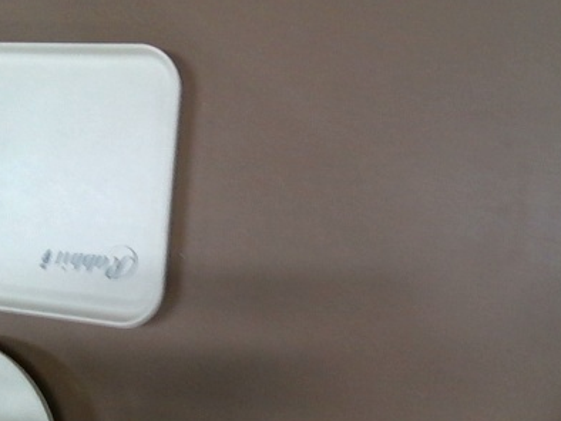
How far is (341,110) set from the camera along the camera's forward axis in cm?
41.0

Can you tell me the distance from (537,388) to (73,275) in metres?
0.364

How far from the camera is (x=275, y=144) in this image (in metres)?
0.420

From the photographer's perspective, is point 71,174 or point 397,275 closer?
point 397,275

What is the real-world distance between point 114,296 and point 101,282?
0.053 ft

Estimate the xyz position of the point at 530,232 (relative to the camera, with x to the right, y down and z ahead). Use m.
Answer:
(0.171, 0.015, 0.374)

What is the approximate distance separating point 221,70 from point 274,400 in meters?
0.256

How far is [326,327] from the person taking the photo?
40.2 centimetres

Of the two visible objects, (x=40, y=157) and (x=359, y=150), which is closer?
(x=359, y=150)

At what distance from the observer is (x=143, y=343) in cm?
43.6

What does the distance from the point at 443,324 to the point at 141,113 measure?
0.922ft

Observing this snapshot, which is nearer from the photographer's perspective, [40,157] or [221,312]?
[221,312]

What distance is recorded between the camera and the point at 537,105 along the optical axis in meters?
0.378

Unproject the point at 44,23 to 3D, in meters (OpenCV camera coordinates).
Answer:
(-0.195, -0.154, 0.472)

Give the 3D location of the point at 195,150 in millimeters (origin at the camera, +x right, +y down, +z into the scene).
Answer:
(-65, -46, 434)

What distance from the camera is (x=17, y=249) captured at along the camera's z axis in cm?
46.3

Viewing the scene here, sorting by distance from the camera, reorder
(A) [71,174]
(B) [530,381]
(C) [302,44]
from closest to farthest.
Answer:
(B) [530,381] < (C) [302,44] < (A) [71,174]

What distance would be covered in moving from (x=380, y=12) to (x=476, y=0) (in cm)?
6.6

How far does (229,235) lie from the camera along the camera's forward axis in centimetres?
42.4

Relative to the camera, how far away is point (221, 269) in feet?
1.391

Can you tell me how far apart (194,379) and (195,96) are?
0.724 feet

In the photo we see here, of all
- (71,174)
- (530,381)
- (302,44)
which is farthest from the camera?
(71,174)

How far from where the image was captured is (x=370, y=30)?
40.8 centimetres
